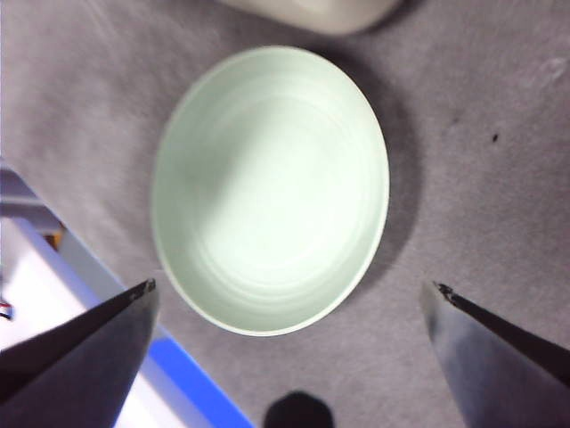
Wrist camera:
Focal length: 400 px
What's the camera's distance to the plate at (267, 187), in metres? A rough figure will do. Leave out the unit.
0.30
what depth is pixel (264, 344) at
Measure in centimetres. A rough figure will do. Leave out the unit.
30
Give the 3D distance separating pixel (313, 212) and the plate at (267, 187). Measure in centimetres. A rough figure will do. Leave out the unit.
4
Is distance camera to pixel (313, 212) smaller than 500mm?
Yes.
